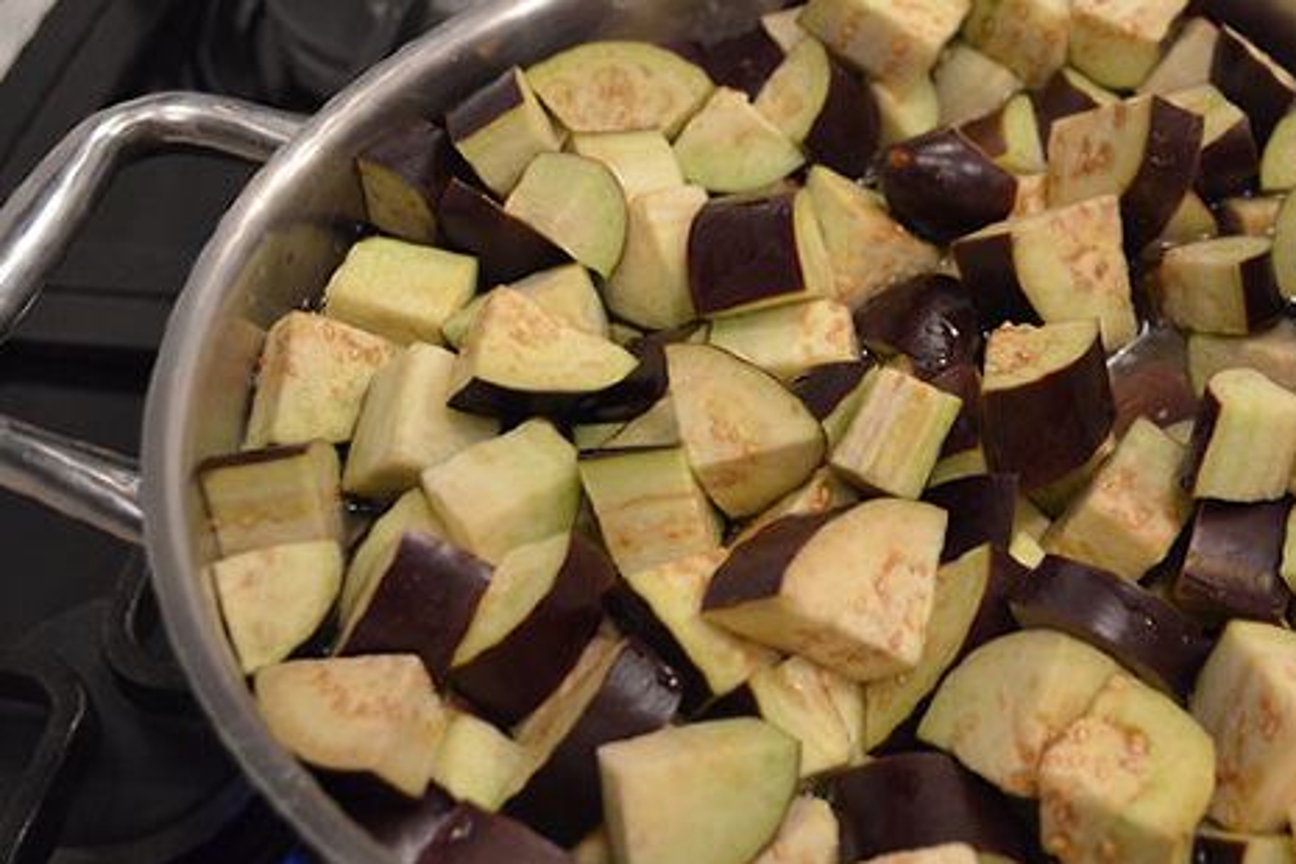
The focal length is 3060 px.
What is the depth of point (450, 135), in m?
0.572
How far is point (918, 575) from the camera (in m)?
0.504
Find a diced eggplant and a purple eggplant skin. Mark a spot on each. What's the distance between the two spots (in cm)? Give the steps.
Diced eggplant: pixel (837, 586), depth ≈ 49.3 cm
Purple eggplant skin: pixel (1116, 622), depth ≈ 49.4 cm
Difference across the image ≈ 4.5 cm
Depth difference = 49.4 - 49.3 = 0.1 cm
Total distance = √(difference across the image² + depth difference²) = √(4.5² + 0.1²) = 4.5 cm
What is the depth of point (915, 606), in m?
0.501
